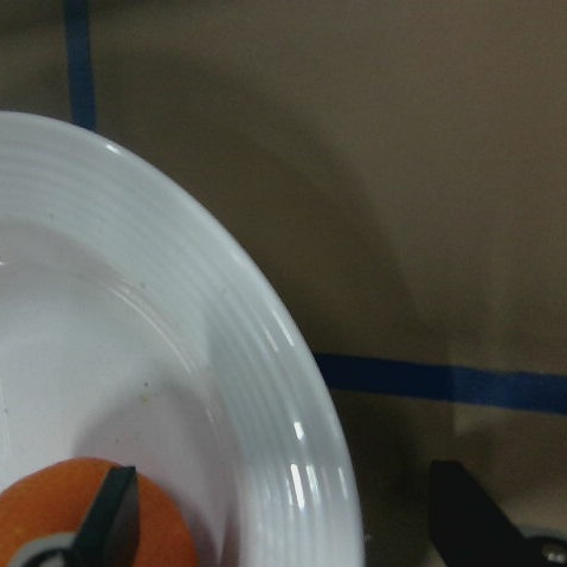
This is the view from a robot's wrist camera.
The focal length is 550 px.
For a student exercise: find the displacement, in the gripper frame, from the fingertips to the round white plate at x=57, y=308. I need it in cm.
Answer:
The move is 7 centimeters left, 5 centimeters up and 2 centimeters forward.
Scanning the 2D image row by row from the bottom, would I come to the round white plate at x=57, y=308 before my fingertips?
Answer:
No.
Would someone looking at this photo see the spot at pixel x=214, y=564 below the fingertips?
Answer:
Yes.
